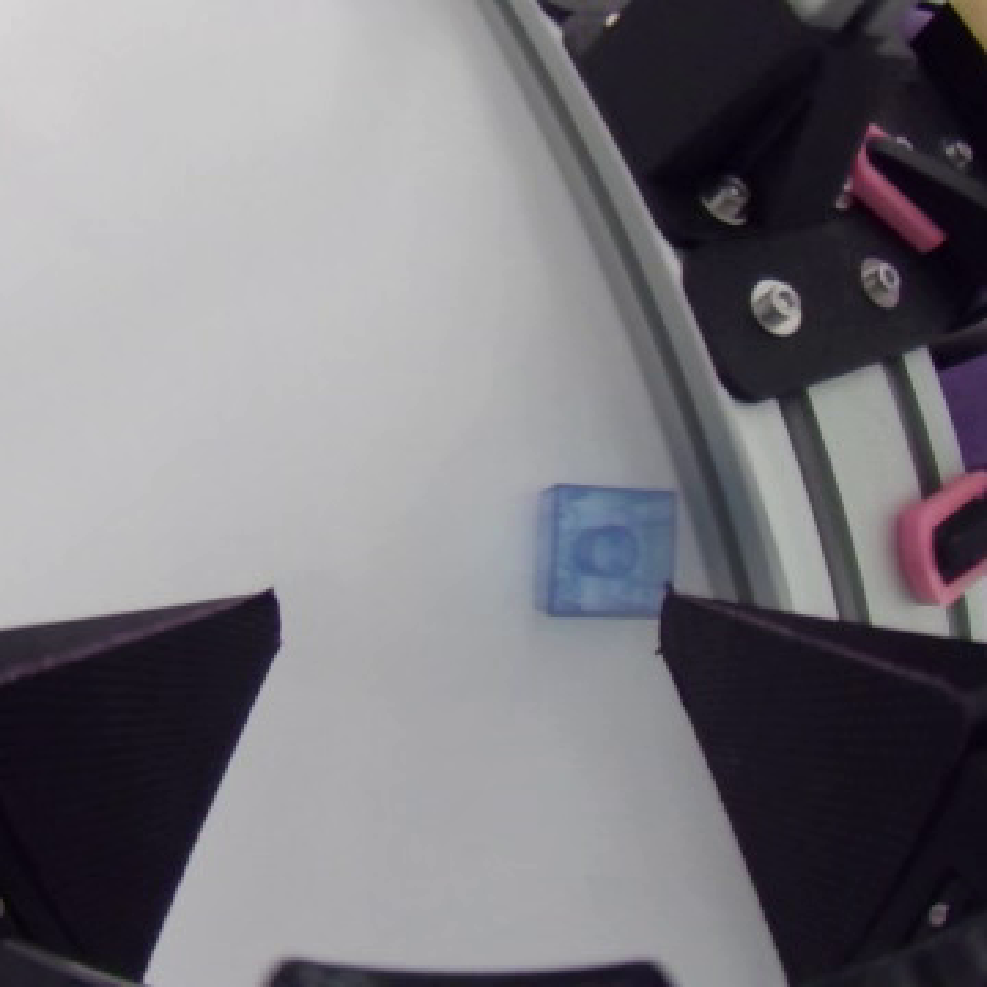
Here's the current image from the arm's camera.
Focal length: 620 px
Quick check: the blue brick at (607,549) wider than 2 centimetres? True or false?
True.
